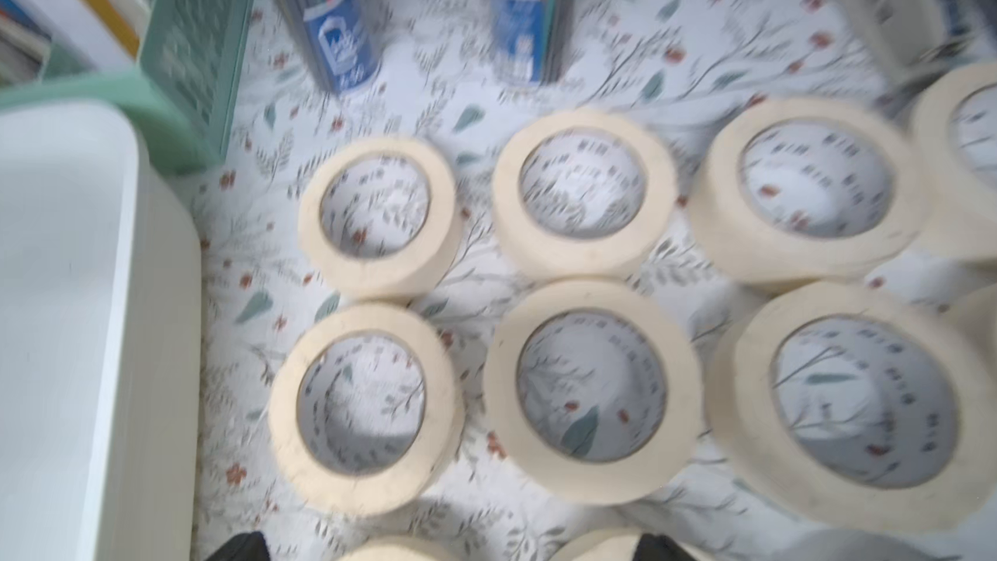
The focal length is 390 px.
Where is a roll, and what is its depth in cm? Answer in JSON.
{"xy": [590, 371], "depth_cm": 25.7}
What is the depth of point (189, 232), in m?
0.30
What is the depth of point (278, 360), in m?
0.29
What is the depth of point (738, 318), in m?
0.25
